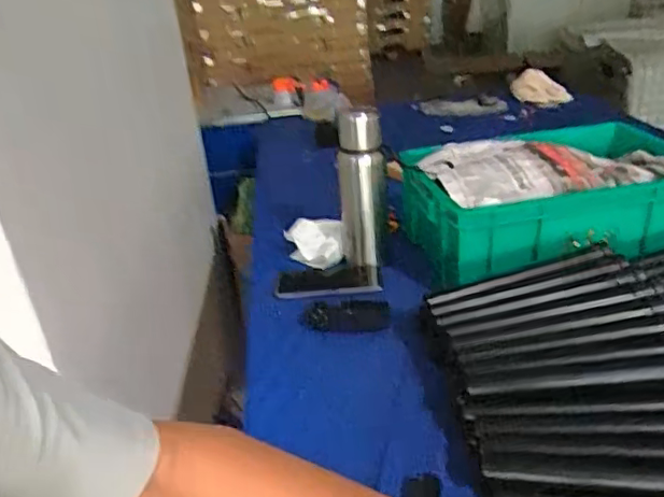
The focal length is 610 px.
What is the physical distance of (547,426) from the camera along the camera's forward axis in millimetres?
548

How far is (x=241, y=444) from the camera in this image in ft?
1.235

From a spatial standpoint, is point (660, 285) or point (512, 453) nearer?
point (512, 453)

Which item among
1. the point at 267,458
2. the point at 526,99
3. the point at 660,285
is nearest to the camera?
the point at 267,458

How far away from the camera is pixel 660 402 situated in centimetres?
54.8

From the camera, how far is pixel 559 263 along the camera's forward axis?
0.759 m

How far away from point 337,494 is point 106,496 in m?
0.130

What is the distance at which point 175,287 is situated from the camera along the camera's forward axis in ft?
4.818

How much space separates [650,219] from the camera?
81.5cm

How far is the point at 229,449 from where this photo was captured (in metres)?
0.372

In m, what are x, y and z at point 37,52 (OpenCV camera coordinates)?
(-0.499, -0.329, 1.076)

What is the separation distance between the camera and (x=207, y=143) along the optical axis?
182.2 cm

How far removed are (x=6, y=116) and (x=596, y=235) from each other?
3.545 ft

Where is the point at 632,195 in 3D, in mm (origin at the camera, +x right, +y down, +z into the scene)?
(386, -67, 796)

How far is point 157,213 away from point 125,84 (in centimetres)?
30.1

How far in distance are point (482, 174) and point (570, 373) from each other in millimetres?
370

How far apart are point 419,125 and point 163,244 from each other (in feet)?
2.465

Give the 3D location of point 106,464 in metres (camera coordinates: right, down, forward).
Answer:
(-0.120, 0.115, 0.318)

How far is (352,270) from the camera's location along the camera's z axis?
3.153ft

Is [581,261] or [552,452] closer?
[552,452]

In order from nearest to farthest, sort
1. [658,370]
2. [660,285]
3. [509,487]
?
[509,487] → [658,370] → [660,285]

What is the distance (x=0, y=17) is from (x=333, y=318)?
0.729m

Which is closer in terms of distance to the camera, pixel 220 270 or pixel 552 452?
pixel 552 452
